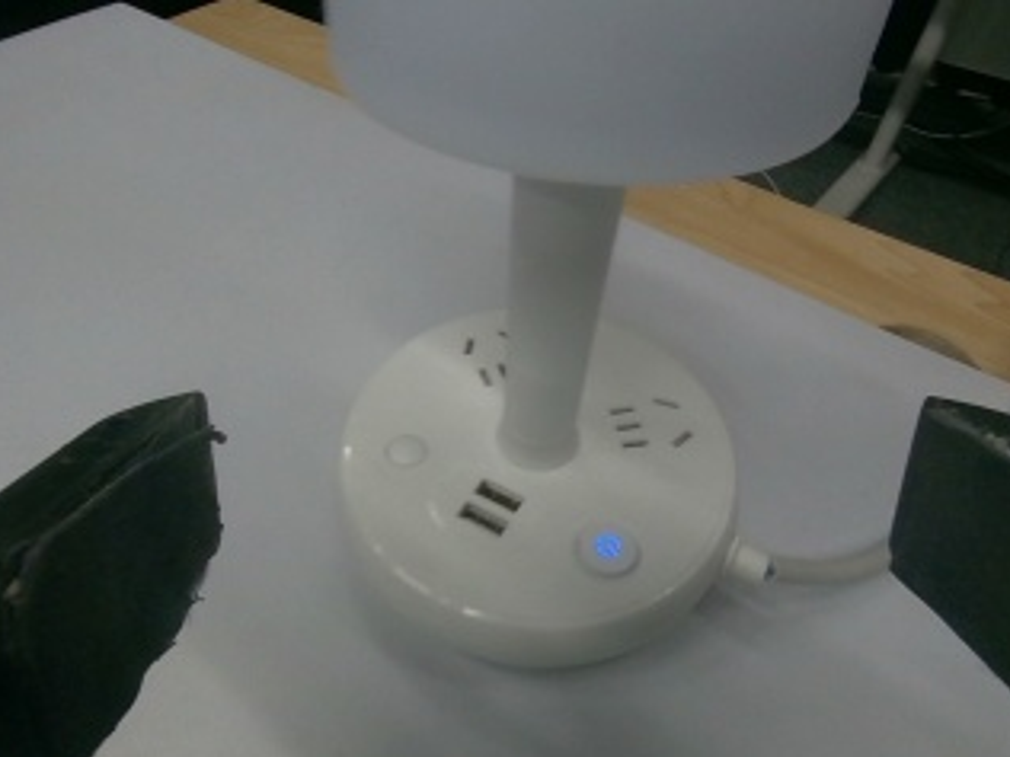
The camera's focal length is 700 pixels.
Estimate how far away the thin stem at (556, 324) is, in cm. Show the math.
True size ~ 2.1 cm
Opposite edges: (505, 322), (595, 327)
Size in the image = sqrt((595 - 505)**2 + (327 - 322)**2) = 90 px
Depth = focal length * true size / size in the image = 700 * 2.1 / 90 = 16.3 cm
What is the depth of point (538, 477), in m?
0.196
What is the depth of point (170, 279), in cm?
29.4
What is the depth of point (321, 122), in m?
0.383
